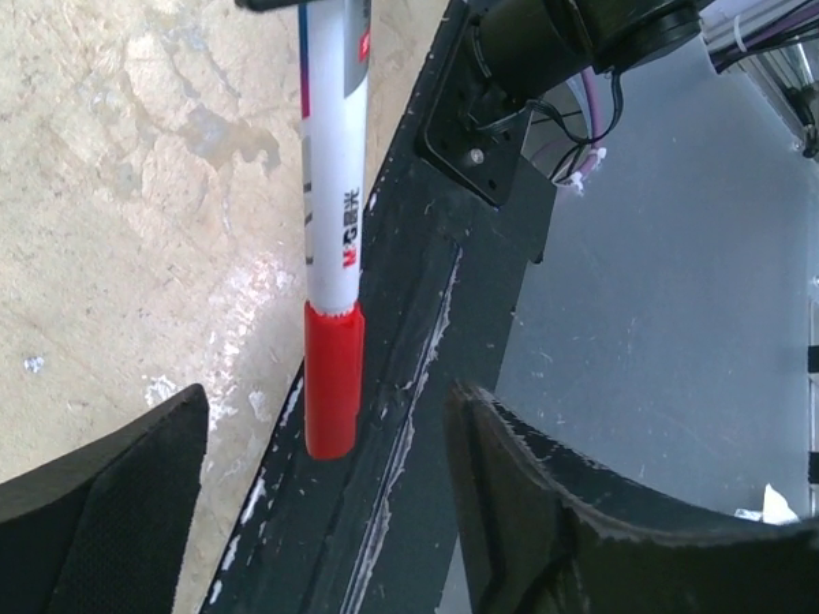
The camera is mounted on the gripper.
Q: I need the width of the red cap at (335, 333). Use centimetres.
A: 1.1
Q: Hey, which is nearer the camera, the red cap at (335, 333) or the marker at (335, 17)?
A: marker
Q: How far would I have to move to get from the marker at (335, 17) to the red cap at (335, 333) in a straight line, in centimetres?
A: 5.5
